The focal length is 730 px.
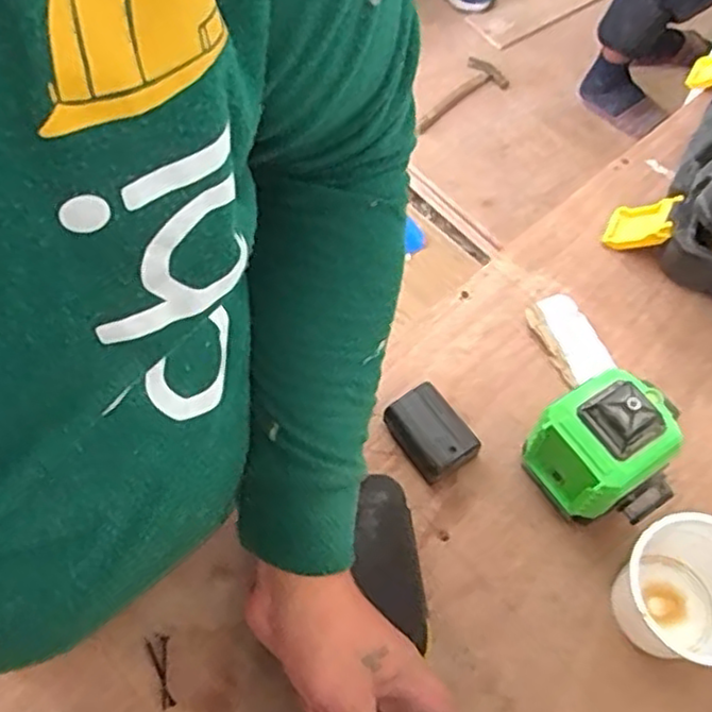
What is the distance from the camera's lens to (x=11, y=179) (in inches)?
7.03

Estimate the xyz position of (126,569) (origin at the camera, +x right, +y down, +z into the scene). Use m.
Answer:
(-0.101, 0.094, 0.322)

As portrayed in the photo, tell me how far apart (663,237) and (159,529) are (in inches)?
21.57

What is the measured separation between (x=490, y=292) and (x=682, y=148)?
0.286 metres

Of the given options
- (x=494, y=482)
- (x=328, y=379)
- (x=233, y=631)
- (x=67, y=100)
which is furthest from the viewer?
(x=494, y=482)

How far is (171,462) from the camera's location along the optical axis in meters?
0.302

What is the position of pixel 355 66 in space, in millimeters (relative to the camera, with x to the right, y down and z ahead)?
(0, -118, 297)

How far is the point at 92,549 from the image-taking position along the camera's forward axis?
29.0cm

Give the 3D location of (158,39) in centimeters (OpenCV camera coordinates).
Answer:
(-4.8, -7.7, 17.8)

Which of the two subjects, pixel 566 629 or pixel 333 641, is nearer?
pixel 333 641

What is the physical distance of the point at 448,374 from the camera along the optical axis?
0.640 m

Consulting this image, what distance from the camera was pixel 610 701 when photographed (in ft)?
1.721

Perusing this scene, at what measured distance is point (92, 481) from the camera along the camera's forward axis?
0.275m

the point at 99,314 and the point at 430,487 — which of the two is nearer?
the point at 99,314

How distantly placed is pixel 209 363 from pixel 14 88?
0.522 ft

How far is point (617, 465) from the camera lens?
49.6 cm

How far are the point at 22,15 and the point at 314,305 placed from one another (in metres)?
0.232

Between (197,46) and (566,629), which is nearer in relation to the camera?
(197,46)

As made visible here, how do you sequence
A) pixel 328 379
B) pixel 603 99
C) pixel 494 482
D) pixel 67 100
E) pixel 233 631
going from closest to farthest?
pixel 67 100 < pixel 328 379 < pixel 233 631 < pixel 494 482 < pixel 603 99

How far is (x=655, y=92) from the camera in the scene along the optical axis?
175.2 cm

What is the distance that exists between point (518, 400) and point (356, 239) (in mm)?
325

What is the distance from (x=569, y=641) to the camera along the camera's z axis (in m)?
0.541

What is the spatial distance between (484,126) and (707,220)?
47.38 inches
